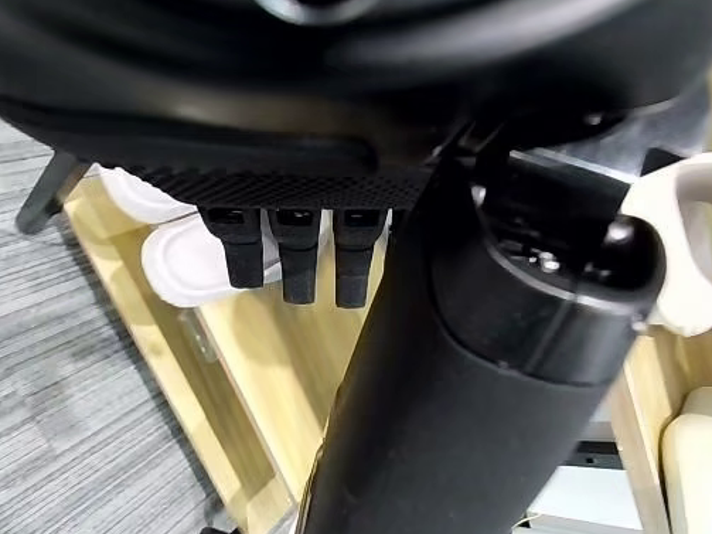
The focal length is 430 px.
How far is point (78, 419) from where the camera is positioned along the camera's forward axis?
1.869 feet

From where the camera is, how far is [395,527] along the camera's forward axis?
0.065 m

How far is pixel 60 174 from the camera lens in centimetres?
42.5

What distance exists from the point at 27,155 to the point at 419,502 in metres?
0.719

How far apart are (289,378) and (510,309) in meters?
0.480

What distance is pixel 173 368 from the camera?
58.3 centimetres

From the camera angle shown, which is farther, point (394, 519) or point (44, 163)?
point (44, 163)

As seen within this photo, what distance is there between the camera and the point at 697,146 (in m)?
0.051

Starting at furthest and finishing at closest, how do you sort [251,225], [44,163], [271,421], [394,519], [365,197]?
[44,163], [271,421], [251,225], [365,197], [394,519]

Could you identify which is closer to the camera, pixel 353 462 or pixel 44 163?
pixel 353 462

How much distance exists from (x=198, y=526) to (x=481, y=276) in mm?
796

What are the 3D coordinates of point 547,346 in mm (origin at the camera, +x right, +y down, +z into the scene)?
(21, 9, 48)

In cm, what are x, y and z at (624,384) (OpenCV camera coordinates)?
(14.7, 6.4, 23.8)

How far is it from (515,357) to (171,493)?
0.753 meters

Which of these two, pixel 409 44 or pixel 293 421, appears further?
pixel 293 421

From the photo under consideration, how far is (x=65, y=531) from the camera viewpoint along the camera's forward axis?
0.537 m

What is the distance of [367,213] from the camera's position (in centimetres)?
14.1

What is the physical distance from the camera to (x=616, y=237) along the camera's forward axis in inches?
2.08

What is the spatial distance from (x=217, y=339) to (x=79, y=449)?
0.327 metres

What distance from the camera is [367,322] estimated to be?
66 millimetres

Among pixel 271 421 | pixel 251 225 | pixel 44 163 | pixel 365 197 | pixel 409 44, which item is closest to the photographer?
pixel 409 44

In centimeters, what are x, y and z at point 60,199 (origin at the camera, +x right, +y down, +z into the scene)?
(-34.3, -7.9, 48.8)

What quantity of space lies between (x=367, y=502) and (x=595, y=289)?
4.5 cm
